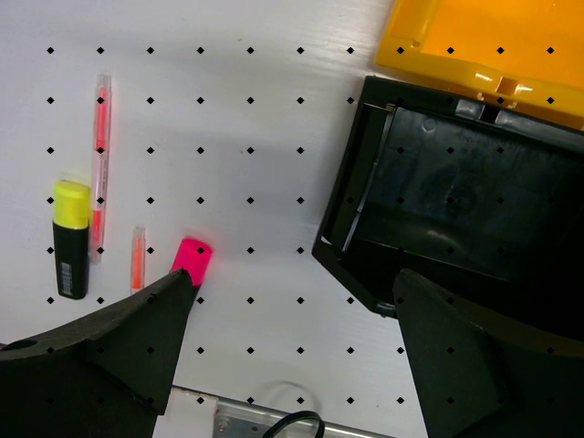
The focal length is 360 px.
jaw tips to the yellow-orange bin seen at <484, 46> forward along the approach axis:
14 cm
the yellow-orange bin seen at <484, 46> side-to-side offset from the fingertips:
right: 12 cm
